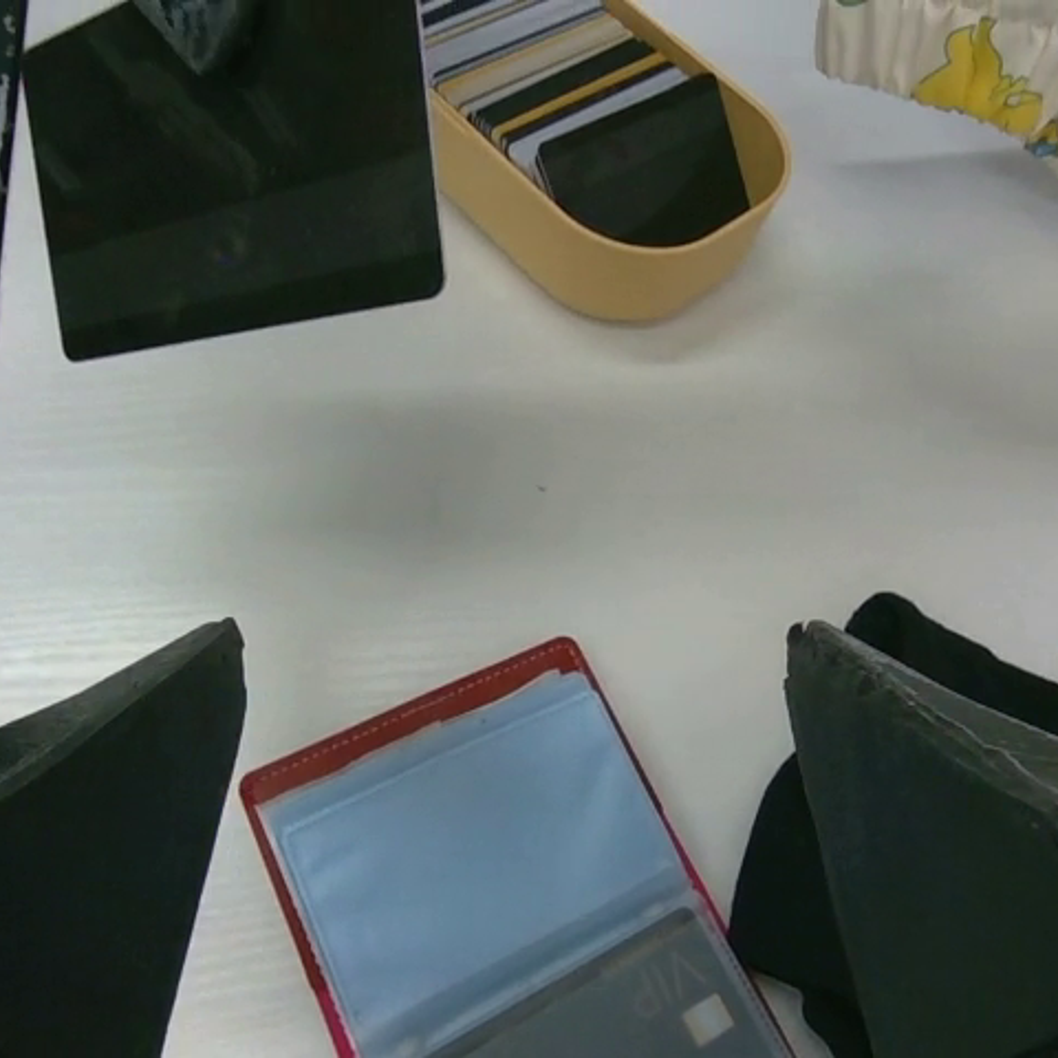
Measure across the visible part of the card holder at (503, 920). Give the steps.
Physical span: about 10.0 cm
Edges: (320, 1002), (677, 844)
Span in pixels = sqrt((677 - 320)^2 + (1002 - 844)^2) = 390 px
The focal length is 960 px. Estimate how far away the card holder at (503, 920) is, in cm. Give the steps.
Depth = focal length * physical span / span in pixels = 960 * 10.0 / 390 = 24.6 cm
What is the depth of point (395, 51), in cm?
12.8
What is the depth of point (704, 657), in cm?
29.4
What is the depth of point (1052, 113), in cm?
25.3
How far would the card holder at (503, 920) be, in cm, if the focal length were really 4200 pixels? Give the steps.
Depth = focal length * physical span / span in pixels = 4200 * 10.0 / 390 = 107.7 cm
